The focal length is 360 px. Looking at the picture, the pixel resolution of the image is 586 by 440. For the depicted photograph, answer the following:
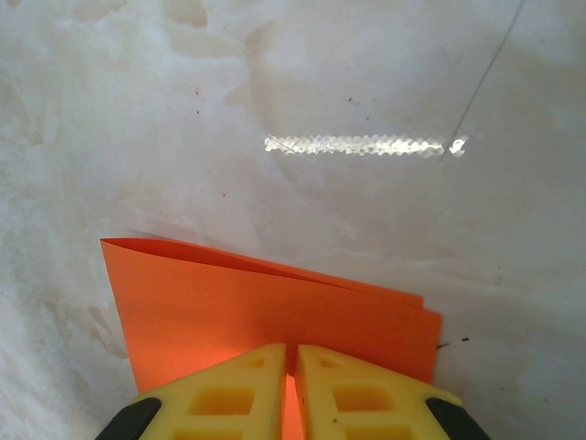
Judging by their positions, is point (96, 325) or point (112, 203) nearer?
point (112, 203)

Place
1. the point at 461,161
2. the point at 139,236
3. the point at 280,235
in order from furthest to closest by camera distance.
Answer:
the point at 139,236
the point at 280,235
the point at 461,161

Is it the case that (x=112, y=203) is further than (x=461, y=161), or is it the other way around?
(x=112, y=203)

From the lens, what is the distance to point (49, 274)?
0.152 meters

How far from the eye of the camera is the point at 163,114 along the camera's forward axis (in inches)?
3.73

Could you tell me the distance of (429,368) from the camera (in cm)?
7.4

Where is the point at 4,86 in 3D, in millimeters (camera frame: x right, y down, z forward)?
(-107, -51, 131)

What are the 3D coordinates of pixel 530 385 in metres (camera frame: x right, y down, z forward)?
(0.044, 0.030, 0.066)

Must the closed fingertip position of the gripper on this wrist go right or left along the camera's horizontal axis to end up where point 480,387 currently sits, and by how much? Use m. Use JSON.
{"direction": "right", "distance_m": 0.037}

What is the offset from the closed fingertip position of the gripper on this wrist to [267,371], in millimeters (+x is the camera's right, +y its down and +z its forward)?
(-6, -5, -20)

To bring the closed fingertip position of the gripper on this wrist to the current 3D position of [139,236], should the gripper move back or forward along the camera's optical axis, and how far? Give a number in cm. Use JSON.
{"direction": "forward", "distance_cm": 2.0}

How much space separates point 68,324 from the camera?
0.155 metres

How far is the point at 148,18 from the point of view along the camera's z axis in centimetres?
8.9

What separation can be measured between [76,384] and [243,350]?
0.390 ft

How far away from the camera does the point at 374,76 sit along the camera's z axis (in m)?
0.066

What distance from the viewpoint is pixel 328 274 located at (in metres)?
0.082

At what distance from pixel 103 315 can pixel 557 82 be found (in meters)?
0.152

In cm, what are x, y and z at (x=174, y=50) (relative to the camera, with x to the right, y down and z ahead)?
(-2.9, -4.2, 8.8)

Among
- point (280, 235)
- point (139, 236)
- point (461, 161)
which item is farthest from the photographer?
point (139, 236)

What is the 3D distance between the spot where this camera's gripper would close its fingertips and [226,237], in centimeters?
3.6

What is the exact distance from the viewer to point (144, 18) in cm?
9.0

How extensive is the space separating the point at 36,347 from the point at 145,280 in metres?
0.120

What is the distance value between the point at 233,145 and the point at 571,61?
0.065m

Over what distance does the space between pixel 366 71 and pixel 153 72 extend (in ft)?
0.189

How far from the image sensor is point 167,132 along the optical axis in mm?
96

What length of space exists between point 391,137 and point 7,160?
156 mm

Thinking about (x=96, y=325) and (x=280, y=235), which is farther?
(x=96, y=325)
